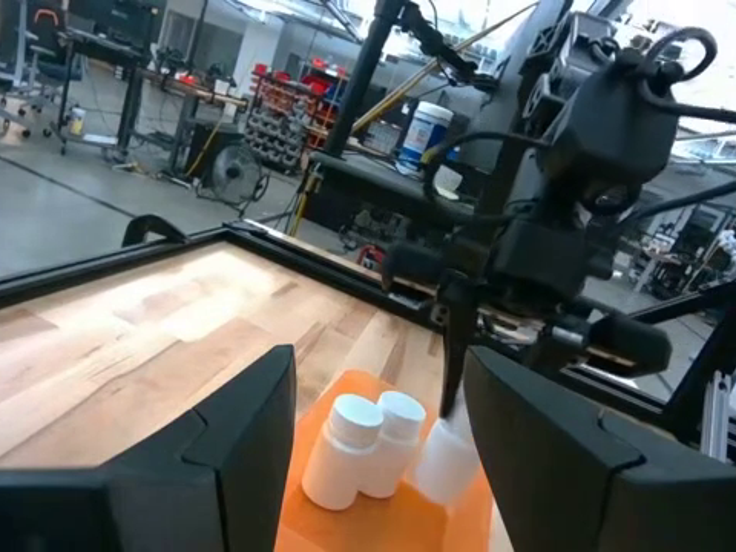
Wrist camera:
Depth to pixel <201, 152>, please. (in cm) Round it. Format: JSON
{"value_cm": 390}

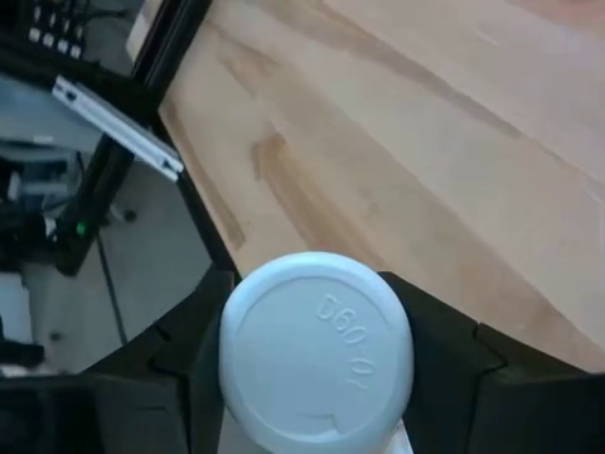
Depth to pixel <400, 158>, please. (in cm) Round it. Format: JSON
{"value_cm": 23}

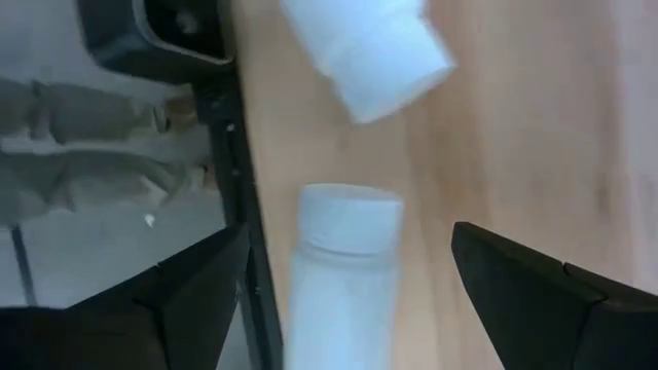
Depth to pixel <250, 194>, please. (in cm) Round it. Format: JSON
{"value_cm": 16}

